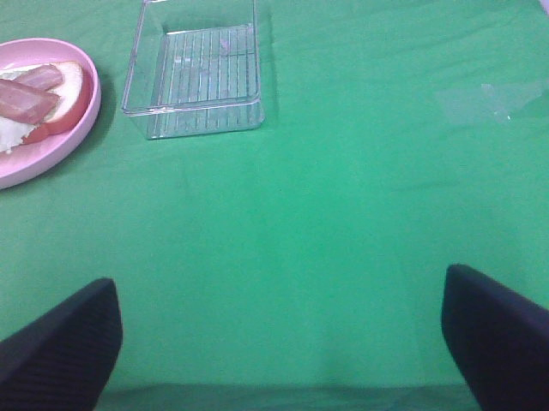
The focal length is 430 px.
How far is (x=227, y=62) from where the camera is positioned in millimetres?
493

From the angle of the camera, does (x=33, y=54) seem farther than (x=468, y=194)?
Yes

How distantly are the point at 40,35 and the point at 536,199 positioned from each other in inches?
23.17

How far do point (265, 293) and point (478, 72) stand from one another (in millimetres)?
316

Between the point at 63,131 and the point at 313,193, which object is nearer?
the point at 313,193

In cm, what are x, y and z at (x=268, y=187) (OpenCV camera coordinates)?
(-0.6, -0.3, 39.4)

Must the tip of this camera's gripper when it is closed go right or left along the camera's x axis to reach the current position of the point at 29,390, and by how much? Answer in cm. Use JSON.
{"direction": "left", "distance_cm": 4.5}

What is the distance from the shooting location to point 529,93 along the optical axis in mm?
424

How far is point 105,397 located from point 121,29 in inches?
16.80

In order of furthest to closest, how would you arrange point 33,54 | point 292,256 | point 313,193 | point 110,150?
point 33,54, point 110,150, point 313,193, point 292,256

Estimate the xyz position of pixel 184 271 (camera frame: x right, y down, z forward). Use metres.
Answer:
(-0.074, 0.068, 0.357)

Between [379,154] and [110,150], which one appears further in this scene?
[110,150]

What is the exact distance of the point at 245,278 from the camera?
1.143 feet

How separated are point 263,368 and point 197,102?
241 millimetres

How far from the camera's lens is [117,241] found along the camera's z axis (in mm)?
378

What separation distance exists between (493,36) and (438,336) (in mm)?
340

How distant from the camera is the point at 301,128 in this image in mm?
428

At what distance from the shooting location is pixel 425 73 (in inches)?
17.85

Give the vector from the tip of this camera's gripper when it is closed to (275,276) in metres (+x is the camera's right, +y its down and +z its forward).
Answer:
(0.001, 0.038, 0.227)

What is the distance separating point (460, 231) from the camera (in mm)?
353

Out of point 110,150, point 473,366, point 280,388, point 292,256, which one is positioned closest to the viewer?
point 473,366

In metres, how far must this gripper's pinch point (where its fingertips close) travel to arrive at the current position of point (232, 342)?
0.221

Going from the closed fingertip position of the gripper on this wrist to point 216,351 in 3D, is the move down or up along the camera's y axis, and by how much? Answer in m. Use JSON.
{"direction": "down", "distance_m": 0.089}

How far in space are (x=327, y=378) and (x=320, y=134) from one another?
0.221m

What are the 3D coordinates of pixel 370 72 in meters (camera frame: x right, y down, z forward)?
(0.102, -0.127, 0.461)

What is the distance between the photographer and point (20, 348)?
8.2 cm

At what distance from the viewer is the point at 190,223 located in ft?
1.252
